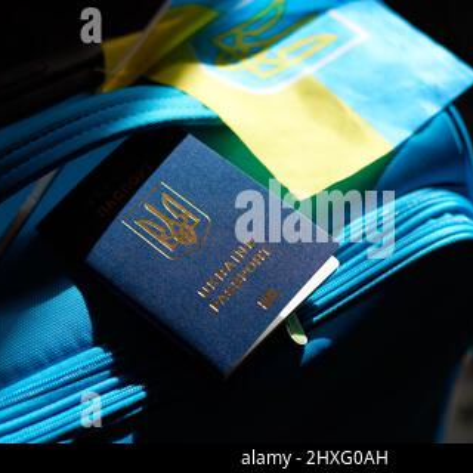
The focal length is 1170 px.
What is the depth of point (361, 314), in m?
0.646
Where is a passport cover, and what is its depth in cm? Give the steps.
Location: (189, 247)
Edges: (86, 179), (287, 312)
Span in the image = √((287 - 86)² + (312 - 179)²) = 241 px
Actual span ≈ 12.5 cm
Depth = focal length × actual span / span in the image = 1170 × 12.5 / 241 = 60.7 cm
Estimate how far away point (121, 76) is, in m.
0.680
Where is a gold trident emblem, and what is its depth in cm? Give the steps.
Location: (170, 223)
Edges: (144, 207), (195, 237)
Span in the image = √((195 - 144)² + (237 - 207)²) = 59 px
Actual span ≈ 3.1 cm
Depth = focal length × actual span / span in the image = 1170 × 3.1 / 59 = 61.5 cm
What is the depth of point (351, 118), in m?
0.682
